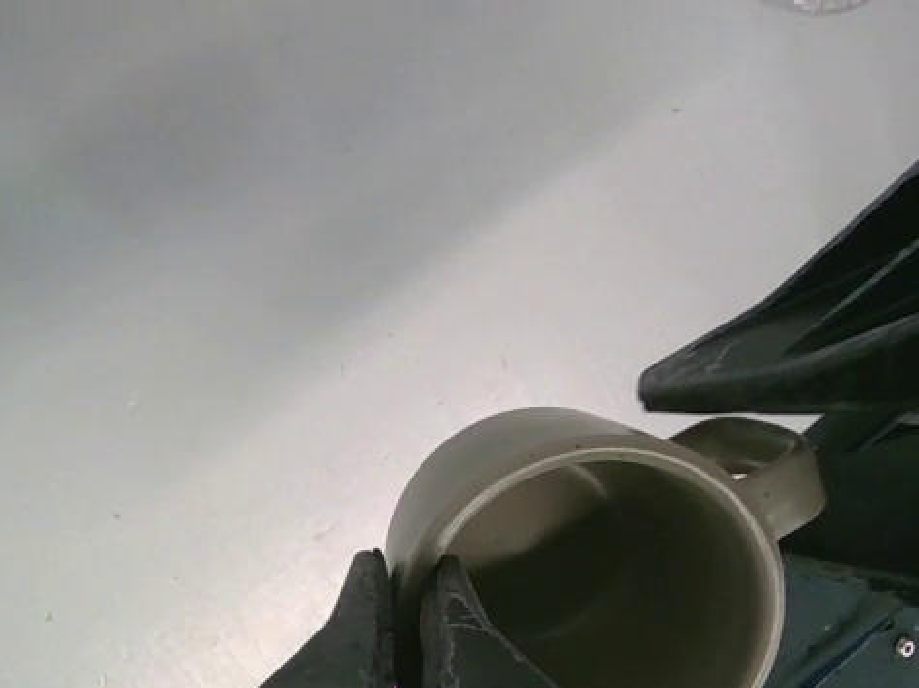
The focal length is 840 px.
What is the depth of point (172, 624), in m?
0.27
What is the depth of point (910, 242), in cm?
14.9
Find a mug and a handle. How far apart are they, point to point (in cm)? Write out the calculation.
Mug: pixel (611, 527), depth: about 17.5 cm
Handle: pixel (767, 457), depth: about 14.7 cm
Offset in the image plane: about 2.6 cm
Depth offset = 17.5 - 14.7 = 2.8 cm
Straight-line distance = sqrt(offset in the image plane^2 + depth offset^2) = sqrt(2.6^2 + 2.8^2) = 3.8 cm
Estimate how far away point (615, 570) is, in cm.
17.5
